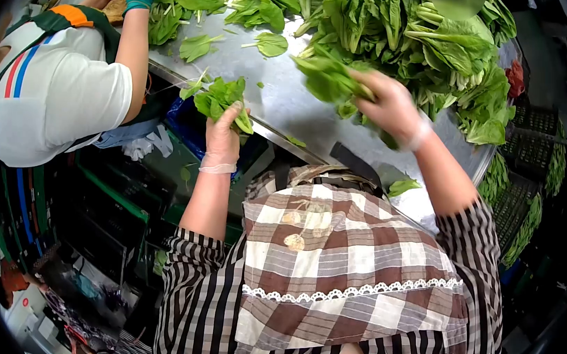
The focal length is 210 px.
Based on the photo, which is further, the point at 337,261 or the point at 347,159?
the point at 347,159

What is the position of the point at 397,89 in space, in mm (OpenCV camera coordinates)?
(167, -128, 260)

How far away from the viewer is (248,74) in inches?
17.32

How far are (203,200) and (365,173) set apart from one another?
292 mm

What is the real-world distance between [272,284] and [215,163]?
0.25 metres

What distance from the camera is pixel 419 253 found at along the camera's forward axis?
0.18m

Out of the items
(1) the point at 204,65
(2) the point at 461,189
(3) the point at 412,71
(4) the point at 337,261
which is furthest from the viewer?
(1) the point at 204,65

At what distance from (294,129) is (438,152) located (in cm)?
32.0

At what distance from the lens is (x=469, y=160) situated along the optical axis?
523mm

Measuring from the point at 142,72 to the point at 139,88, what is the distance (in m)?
0.03

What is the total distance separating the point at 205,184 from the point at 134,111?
19.1cm

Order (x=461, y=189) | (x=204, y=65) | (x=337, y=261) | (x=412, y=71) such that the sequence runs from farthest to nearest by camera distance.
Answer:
1. (x=204, y=65)
2. (x=412, y=71)
3. (x=461, y=189)
4. (x=337, y=261)

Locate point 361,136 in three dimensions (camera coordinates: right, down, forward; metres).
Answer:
(0.202, -0.104, 0.516)

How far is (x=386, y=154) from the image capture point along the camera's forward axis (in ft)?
1.75

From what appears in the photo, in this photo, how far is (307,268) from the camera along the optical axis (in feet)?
0.62

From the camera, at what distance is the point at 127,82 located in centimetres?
24.8

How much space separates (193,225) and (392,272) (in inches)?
12.16

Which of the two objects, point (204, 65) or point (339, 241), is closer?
point (339, 241)

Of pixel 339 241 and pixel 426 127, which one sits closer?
pixel 339 241

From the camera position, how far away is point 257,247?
0.21m

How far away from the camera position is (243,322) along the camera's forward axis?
6.01 inches

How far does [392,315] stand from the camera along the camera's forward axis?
14.2 centimetres

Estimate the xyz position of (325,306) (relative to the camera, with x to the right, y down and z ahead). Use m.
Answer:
(0.037, 0.117, 0.164)
